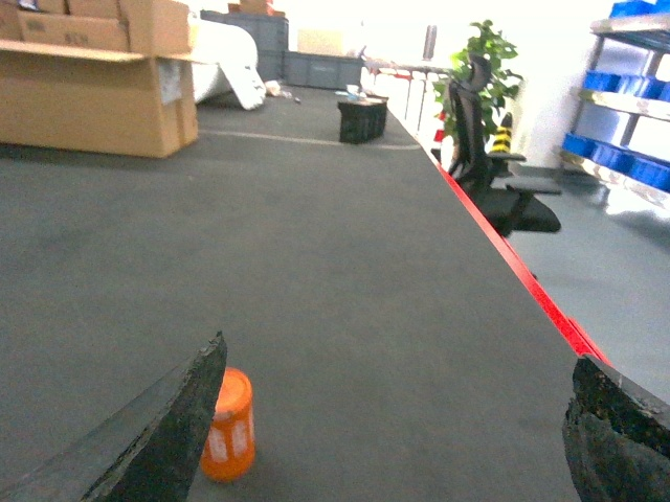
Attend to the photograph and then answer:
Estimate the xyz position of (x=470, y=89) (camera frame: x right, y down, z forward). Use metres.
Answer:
(0.564, -0.759, 1.859)

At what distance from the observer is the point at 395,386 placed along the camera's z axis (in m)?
0.444

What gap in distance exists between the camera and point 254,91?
6.049ft

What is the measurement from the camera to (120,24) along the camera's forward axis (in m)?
0.979

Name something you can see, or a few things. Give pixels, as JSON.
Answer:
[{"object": "steel shelf", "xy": [628, 105]}, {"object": "office chair", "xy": [492, 157]}, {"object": "blue containers", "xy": [612, 83]}, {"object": "potted plant", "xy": [496, 45]}]

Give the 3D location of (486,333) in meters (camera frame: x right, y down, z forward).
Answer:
(0.185, 0.095, 0.545)

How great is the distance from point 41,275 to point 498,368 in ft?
1.996

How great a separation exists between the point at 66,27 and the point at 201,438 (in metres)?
1.244

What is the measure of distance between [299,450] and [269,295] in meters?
0.251

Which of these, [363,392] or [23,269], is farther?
[23,269]

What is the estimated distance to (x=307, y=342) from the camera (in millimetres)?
495

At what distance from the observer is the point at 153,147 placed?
1.078m

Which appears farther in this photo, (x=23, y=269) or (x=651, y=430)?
(x=23, y=269)

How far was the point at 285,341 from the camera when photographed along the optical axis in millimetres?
493

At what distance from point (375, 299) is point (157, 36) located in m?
0.862

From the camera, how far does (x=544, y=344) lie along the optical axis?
535mm

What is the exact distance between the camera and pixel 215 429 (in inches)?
11.76

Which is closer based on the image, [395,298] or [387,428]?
[387,428]
